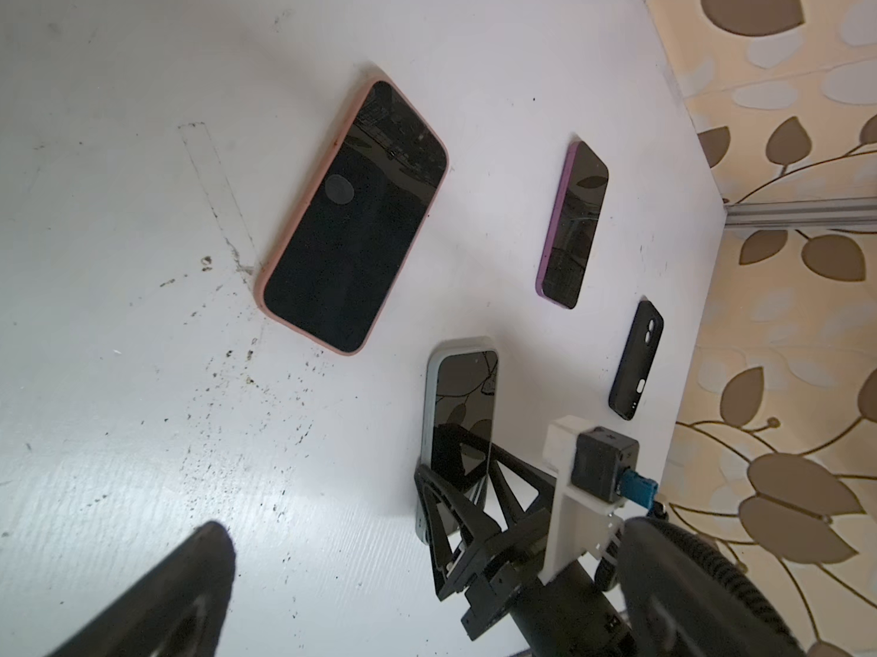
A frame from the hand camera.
### Listing the purple phone near (584, 181) and the pink-cased phone near (379, 78) by position from left to right, someone accidentally reversed the order. Which ended up last, the purple phone near (584, 181) or the pink-cased phone near (379, 78)?
the pink-cased phone

### If you scanned the image starting at its right edge, which would you reach last, the pink-cased phone near (379, 78) or the purple phone near (584, 181)?
the pink-cased phone

